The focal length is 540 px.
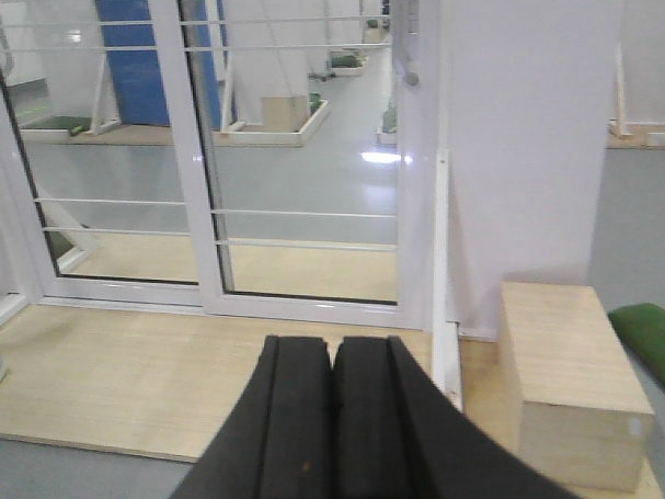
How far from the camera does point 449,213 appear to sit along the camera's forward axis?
1.540m

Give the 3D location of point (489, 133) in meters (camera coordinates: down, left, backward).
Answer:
(-0.310, -0.416, -1.433)

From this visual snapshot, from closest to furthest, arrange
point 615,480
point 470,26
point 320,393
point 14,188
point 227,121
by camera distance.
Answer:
point 320,393, point 615,480, point 470,26, point 227,121, point 14,188

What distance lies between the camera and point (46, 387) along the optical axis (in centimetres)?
154.6

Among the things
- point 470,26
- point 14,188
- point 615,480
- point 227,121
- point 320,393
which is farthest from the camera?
point 14,188

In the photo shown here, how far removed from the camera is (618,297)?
194.8cm

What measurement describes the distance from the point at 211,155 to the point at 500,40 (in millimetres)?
859

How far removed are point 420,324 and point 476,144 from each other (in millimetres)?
593

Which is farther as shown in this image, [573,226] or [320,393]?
[573,226]

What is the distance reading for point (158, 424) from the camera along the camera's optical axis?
1399 millimetres

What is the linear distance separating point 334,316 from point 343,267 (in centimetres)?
17.2

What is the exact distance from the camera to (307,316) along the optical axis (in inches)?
69.98

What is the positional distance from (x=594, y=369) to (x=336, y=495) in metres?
1.286

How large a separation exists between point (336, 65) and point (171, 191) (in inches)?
26.69

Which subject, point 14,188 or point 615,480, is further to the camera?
point 14,188

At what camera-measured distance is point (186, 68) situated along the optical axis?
1491 mm

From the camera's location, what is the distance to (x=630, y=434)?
112.0cm

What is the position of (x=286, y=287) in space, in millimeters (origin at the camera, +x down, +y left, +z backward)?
(126, 153, -1779)

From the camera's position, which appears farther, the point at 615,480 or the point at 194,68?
the point at 194,68

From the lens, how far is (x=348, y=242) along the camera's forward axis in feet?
5.441

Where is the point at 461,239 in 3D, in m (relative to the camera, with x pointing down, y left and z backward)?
(-0.029, -0.374, -1.569)

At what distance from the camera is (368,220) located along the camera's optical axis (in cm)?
161.5

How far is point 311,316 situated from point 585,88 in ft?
3.380
